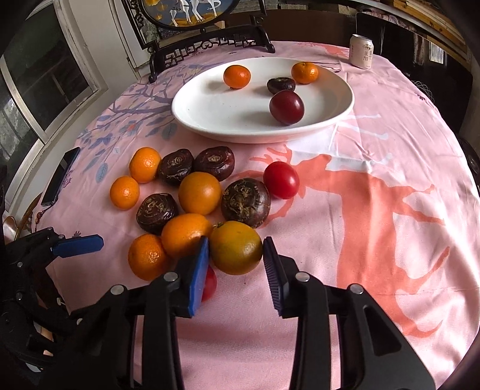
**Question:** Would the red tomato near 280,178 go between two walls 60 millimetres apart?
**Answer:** Yes

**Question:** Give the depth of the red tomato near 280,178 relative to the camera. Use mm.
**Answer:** 140

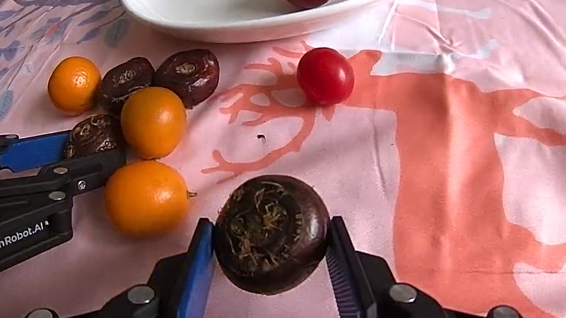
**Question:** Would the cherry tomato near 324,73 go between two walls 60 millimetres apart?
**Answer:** Yes

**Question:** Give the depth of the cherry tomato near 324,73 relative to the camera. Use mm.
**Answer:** 178

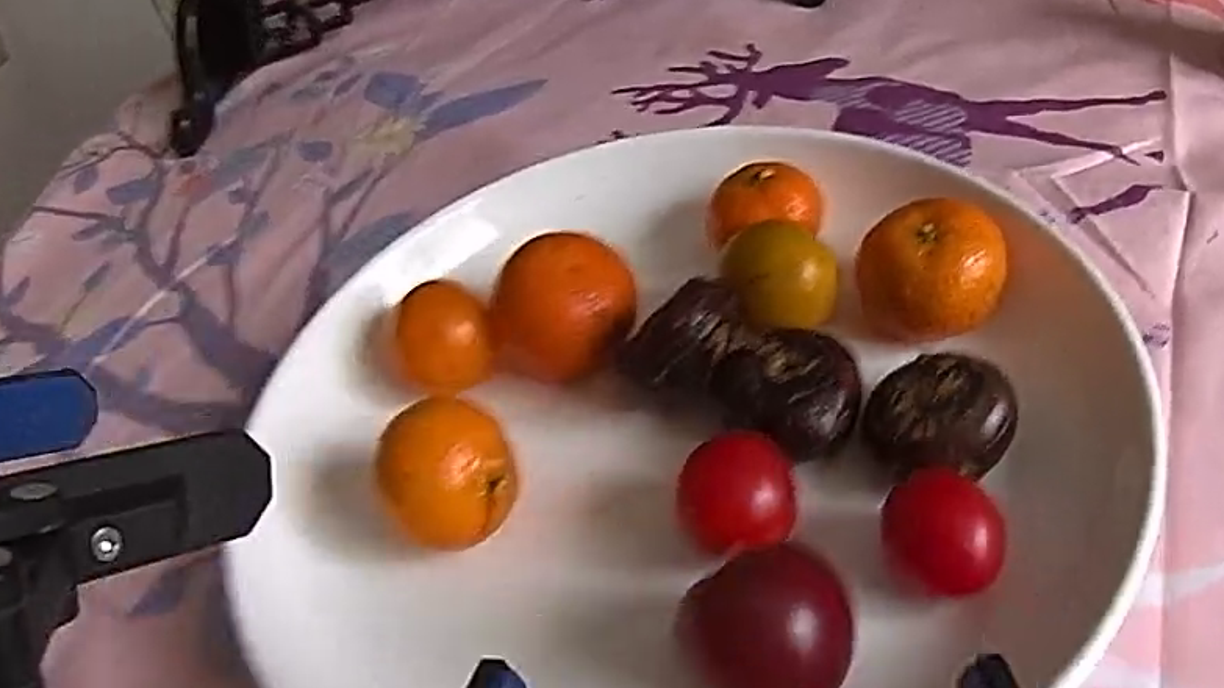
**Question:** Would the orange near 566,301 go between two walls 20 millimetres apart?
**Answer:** No

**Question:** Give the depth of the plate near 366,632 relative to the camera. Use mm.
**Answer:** 239

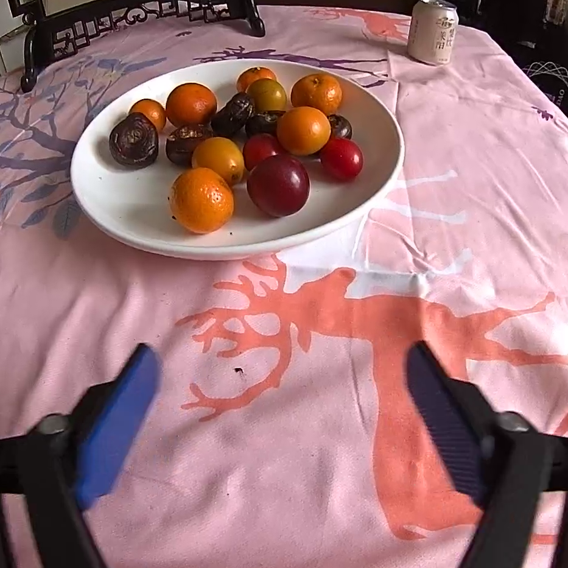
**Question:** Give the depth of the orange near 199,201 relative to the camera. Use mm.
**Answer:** 212

